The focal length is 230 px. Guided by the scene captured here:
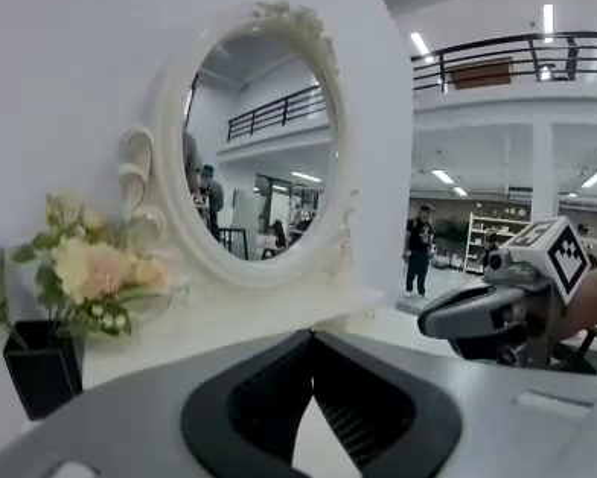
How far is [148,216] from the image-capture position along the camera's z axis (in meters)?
0.339

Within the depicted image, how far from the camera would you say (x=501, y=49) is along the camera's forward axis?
181.6 centimetres

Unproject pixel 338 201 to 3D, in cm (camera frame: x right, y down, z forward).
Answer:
(12.2, -11.3, 67.9)

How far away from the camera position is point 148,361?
0.281 metres

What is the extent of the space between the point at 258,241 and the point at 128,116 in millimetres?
366

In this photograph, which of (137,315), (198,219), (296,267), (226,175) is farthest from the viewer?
(296,267)

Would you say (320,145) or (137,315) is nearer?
(137,315)

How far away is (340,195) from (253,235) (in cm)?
30.1

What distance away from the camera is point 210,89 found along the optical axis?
389 millimetres

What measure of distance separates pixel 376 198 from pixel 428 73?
328.5 cm

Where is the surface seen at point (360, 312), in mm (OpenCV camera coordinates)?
(174, 214, 634)

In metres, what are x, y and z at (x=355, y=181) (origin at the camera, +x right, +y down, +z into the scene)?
(0.185, -0.185, 0.713)

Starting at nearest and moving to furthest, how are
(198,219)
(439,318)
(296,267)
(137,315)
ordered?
1. (439,318)
2. (137,315)
3. (198,219)
4. (296,267)

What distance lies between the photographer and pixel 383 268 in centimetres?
96.4

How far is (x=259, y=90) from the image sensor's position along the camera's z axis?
0.475 meters

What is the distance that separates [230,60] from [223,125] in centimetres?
14.8

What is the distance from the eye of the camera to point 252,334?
0.412 metres

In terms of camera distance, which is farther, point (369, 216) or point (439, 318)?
point (369, 216)

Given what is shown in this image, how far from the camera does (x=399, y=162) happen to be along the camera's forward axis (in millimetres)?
996

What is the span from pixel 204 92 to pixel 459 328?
540 mm

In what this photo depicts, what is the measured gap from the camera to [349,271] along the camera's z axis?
75.6cm

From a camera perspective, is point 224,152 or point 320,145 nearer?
point 224,152

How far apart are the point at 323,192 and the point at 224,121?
1.169ft
